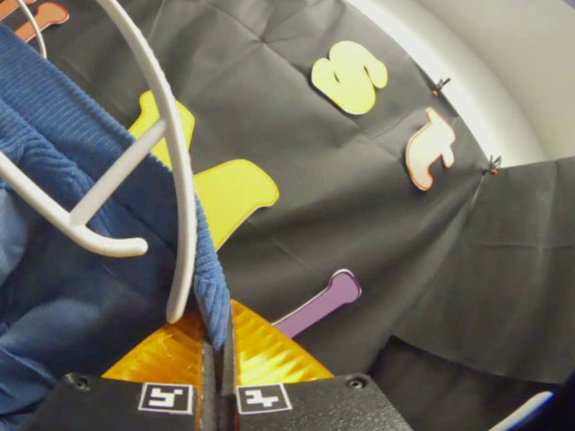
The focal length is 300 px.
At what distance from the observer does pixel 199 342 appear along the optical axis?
106mm

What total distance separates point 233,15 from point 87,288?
2.276 ft

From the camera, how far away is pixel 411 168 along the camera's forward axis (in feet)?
2.53

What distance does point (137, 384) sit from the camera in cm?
6.2

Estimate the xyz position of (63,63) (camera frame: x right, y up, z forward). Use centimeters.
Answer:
(-44.0, 35.3, 38.6)

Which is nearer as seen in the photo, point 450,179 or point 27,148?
point 27,148

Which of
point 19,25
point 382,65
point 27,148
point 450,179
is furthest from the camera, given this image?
point 450,179

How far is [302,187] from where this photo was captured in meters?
0.62

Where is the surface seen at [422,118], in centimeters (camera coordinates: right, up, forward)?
(43.7, 31.9, 79.8)

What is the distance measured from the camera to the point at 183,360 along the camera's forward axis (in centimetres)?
9.2

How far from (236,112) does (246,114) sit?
0.070ft

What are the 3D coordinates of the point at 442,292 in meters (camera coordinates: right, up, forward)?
(0.511, -0.285, 0.819)

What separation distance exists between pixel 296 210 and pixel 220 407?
556 millimetres

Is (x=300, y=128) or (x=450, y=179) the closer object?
(x=300, y=128)

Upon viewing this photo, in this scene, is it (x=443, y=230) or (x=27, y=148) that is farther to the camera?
(x=443, y=230)

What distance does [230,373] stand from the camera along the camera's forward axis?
0.277 ft

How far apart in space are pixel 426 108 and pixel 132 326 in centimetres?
97.2

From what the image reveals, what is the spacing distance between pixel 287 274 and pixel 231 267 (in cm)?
13.1

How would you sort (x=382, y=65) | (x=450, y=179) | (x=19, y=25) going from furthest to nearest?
(x=450, y=179) → (x=382, y=65) → (x=19, y=25)

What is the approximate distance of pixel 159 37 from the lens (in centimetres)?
45.6

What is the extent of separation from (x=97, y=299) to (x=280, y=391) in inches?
4.71

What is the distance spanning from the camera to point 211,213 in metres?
0.53

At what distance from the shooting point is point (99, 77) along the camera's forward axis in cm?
42.9
